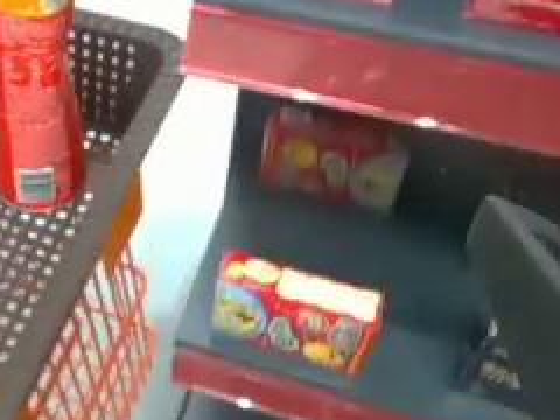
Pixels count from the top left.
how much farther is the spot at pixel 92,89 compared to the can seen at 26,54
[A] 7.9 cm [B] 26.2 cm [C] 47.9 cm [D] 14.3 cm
[D]
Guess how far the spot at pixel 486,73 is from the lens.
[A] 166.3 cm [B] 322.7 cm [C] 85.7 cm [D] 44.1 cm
[D]
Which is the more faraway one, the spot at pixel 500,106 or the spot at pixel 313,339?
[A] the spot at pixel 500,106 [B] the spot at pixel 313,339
[B]
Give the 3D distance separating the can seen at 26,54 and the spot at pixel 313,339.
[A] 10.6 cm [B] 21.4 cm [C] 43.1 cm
[C]
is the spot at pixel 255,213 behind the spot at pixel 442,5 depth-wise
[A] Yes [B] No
[A]
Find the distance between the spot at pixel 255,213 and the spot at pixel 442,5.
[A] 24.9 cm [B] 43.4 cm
[B]
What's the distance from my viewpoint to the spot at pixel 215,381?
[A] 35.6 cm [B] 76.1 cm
[B]
